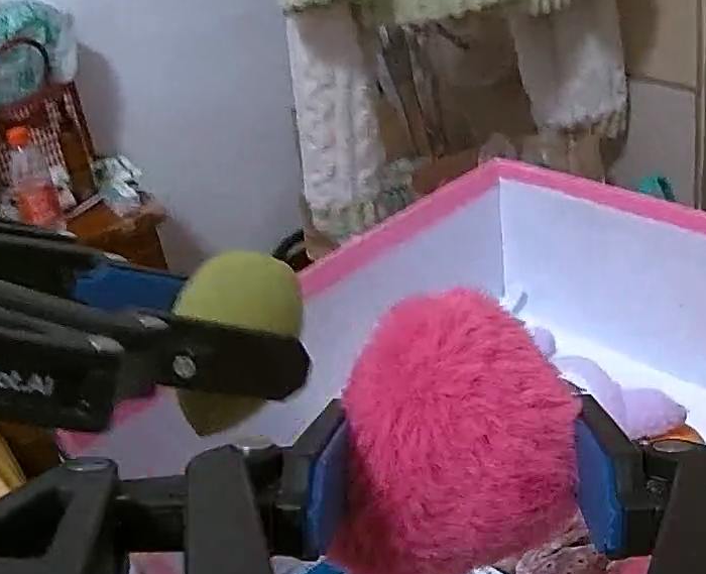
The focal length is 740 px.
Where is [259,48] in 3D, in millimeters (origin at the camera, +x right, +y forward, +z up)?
(-207, 1540, 501)

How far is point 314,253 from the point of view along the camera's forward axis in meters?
1.67

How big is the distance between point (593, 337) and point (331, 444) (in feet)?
1.14

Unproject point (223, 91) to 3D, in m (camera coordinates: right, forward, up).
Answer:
(-0.278, 1.527, 0.404)

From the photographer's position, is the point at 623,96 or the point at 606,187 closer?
the point at 606,187

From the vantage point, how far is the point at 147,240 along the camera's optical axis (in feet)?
3.75

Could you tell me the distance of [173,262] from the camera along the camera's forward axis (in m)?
1.60

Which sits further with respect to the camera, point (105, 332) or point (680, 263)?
point (680, 263)

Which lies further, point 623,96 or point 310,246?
point 310,246

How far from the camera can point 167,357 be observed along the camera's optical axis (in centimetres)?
17.6

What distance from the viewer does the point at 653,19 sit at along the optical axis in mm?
1124

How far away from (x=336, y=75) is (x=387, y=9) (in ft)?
0.37

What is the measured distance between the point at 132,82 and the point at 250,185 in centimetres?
36.3

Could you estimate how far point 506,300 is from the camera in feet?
1.55

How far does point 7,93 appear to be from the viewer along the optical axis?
3.843 feet

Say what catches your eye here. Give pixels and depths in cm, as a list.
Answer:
- fluffy pink pompom [456, 436]: 12.9 cm

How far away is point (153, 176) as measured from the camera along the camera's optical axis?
1.51 meters

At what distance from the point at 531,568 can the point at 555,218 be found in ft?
0.70
